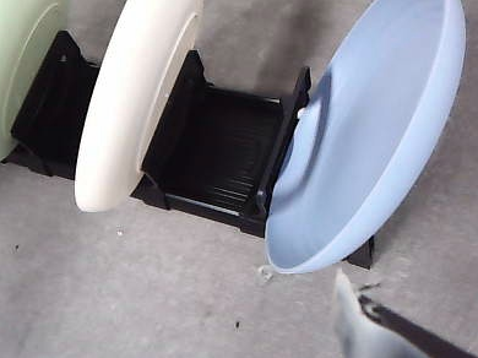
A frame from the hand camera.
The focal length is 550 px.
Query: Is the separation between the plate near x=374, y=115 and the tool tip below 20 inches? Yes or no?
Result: yes
